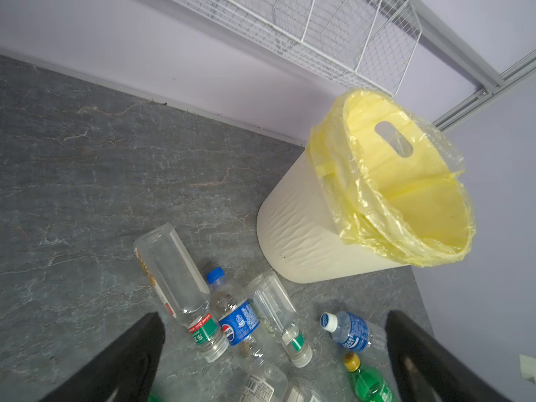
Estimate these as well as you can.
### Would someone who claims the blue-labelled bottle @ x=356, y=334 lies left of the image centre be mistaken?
yes

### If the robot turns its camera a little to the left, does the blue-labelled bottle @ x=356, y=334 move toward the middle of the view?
no

